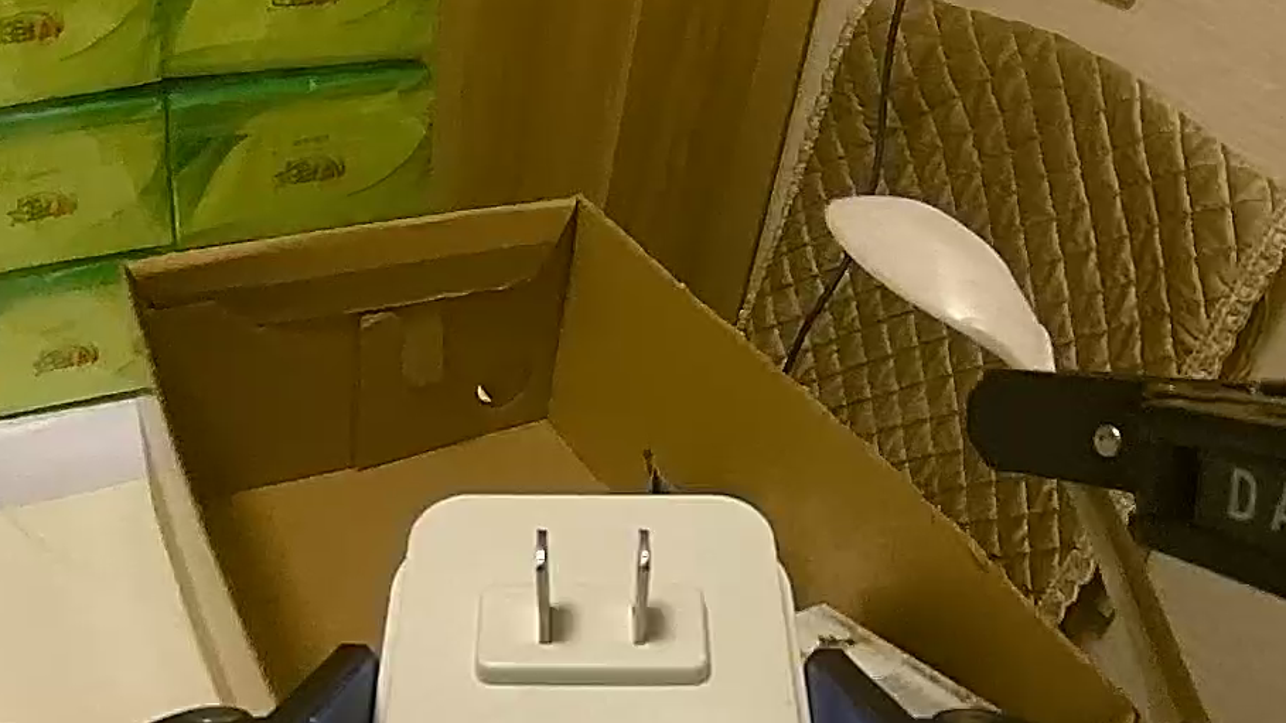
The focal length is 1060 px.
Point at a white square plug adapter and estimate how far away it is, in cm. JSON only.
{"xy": [592, 699], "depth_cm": 12.8}
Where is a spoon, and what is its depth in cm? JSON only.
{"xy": [906, 246], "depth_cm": 20.5}
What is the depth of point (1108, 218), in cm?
65.5
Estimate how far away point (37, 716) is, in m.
0.355
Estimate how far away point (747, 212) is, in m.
1.019
